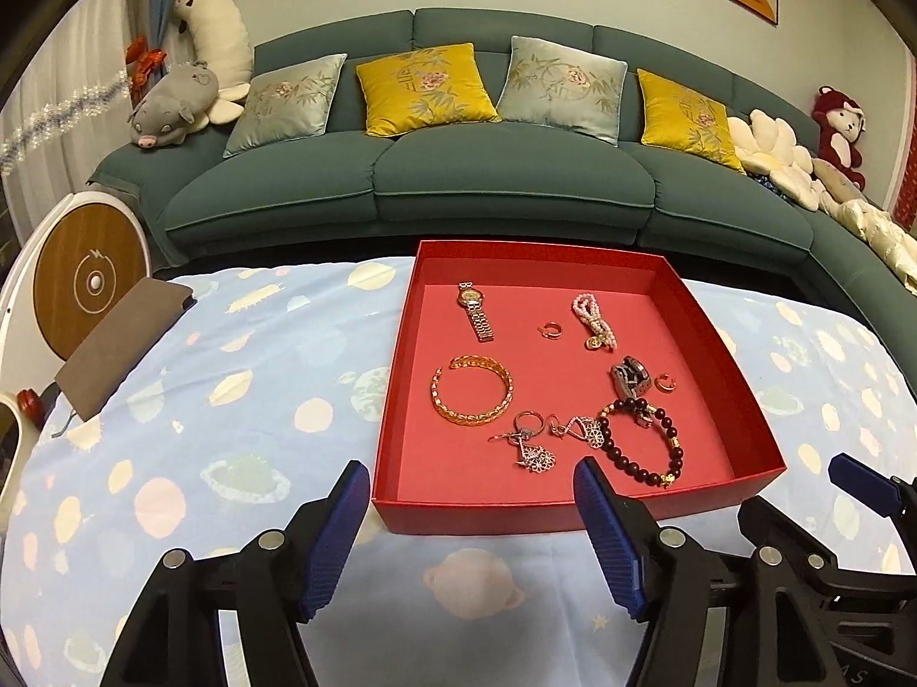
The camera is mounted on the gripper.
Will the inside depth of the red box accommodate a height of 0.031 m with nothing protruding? Yes.
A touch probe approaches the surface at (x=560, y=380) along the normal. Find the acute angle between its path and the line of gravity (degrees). 1°.
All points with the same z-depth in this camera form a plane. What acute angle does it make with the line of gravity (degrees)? 44°.
